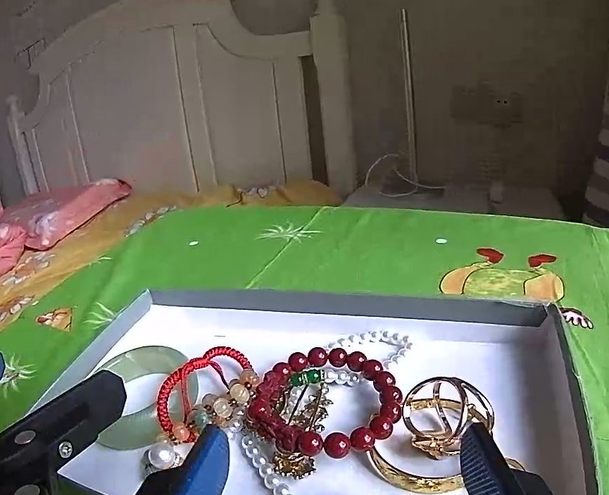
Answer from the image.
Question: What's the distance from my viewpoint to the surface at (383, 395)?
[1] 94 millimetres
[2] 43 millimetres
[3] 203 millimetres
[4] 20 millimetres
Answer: 3

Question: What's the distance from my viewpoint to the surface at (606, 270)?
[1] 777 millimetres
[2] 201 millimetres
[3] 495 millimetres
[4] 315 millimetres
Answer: 4

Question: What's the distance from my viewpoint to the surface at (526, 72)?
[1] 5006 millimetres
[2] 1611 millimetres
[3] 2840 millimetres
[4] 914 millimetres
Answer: 4

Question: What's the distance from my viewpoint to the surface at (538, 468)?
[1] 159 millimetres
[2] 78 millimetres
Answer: 1

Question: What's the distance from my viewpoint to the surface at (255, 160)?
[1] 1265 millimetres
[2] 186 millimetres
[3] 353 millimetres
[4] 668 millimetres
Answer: 1

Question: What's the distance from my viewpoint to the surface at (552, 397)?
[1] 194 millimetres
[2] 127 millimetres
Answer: 1

